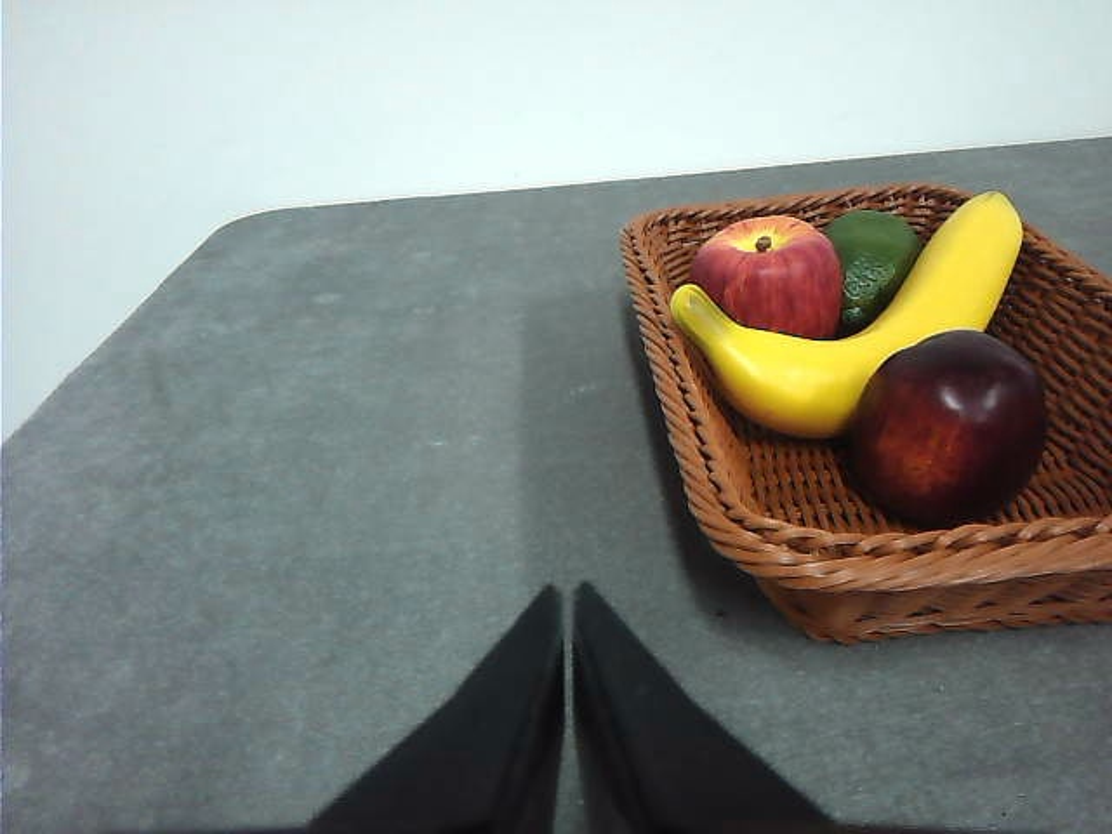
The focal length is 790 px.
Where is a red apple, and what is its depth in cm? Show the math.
Position in the image: (770, 270)
Endpoints: (695, 256), (842, 285)
Apparent size = √((842 - 695)² + (285 - 256)²) = 150 px
Actual size ≈ 6.6 cm
Depth = focal length × actual size / apparent size = 790 × 6.6 / 150 = 34.8 cm
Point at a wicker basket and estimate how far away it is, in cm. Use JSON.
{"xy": [847, 572], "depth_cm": 20.6}
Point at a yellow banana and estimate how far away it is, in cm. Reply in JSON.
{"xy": [796, 386], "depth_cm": 30.4}
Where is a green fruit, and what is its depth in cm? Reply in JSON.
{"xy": [878, 247], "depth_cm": 38.5}
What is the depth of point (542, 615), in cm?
11.1
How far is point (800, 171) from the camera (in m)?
0.698
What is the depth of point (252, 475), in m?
0.365
